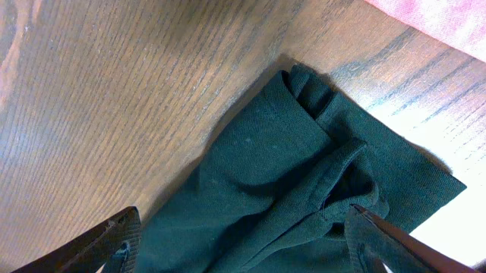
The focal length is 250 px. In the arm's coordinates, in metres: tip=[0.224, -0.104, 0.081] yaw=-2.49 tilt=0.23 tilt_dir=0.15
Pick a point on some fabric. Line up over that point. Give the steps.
Fabric: at (304, 158)
Going straight down, the gripper lands at: (263, 156)
Gap right in the image ≈ 0.027 m
Gap up in the image ≈ -0.001 m
Image right, in the arm's axes = (cos(yaw), sin(yaw)) = (cos(-2.49), sin(-2.49)) = (-0.795, -0.606)
Image up, in the arm's axes = (-sin(yaw), cos(yaw)) = (0.606, -0.795)
Move = gap right × image right + gap up × image up = 0.027 × (-0.795, -0.606) + (-0.001) × (0.606, -0.795) = (-0.022, -0.016) m
Target = tip + move = (0.224, -0.104) + (-0.022, -0.016) = (0.202, -0.120) m
Length of the move = √((-0.022)² + (-0.016)²) = 0.027 m
Lined up before the move (within 0.02 m)? 0.027 ≥ 0.02, so no
